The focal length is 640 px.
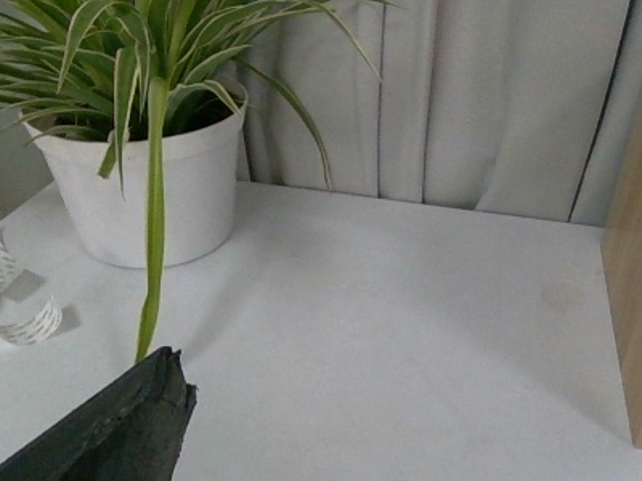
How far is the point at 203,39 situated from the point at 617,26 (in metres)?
0.339

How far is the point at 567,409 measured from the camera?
1.455 feet

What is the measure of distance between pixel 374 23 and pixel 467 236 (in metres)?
0.225

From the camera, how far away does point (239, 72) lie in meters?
0.652

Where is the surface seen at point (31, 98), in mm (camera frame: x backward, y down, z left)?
(-519, -110, 222)

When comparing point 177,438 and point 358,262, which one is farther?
point 358,262

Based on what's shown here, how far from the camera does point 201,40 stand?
508mm

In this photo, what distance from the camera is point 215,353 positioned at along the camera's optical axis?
498mm

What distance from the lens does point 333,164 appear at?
0.689 metres

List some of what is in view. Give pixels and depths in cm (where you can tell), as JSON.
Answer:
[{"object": "potted spider plant", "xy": [137, 178]}, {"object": "white table", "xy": [400, 339], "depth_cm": 51.2}]

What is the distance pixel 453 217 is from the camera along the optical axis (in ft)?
2.204

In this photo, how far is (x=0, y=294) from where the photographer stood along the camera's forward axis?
1.823 feet

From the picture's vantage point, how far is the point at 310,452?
419mm

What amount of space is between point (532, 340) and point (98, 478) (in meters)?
0.478

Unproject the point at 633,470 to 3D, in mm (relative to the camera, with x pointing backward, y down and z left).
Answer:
(-395, 150, -203)

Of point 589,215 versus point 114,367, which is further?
point 589,215

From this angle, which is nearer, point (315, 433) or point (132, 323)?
point (315, 433)

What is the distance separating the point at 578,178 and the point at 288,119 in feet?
0.988
